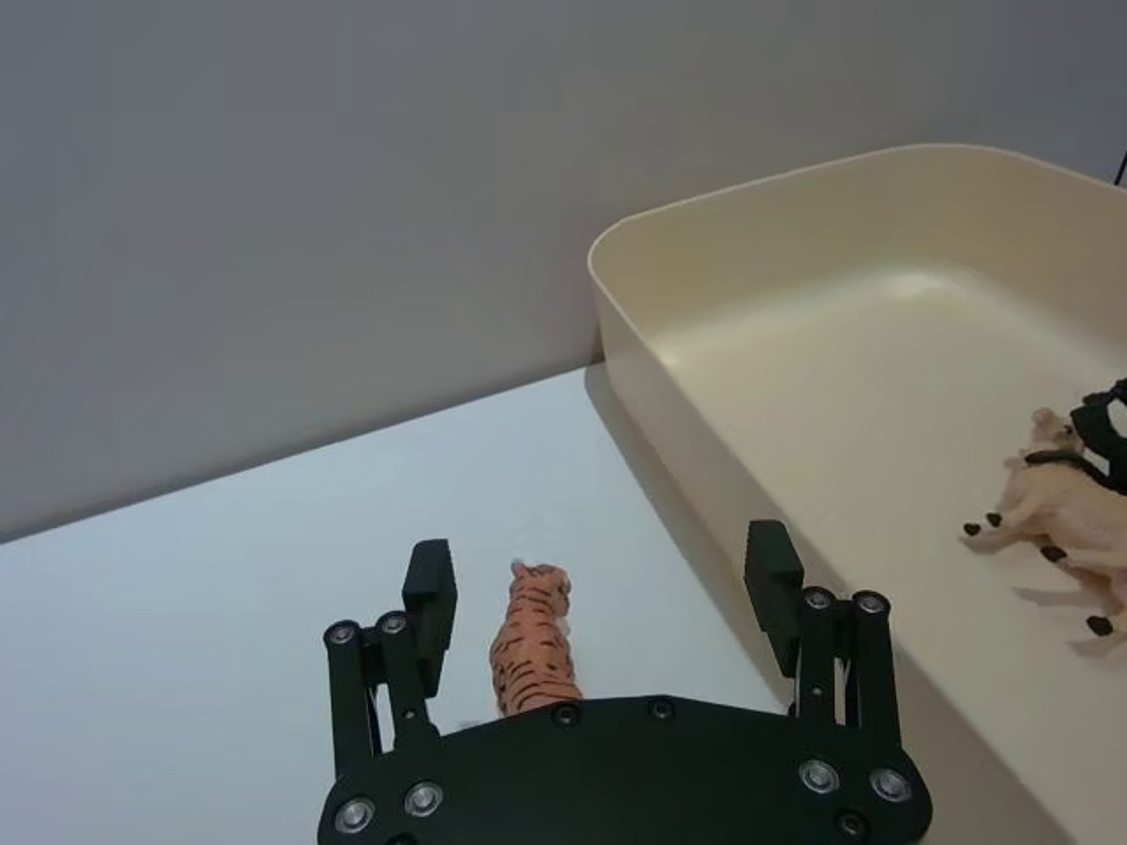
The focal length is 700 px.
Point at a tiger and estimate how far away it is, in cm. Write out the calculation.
Location: (530, 641)
Endpoints: (493, 641), (568, 633)
Size in pixels = √((568 − 493)² + (641 − 633)²) = 75 px
Real size ≈ 2.3 cm
Distance = focal length × real size ÷ size in pixels = 700 × 2.3 ÷ 75 = 21.5 cm
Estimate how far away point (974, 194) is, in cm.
38.3
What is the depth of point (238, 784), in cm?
23.3
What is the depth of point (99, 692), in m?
0.260
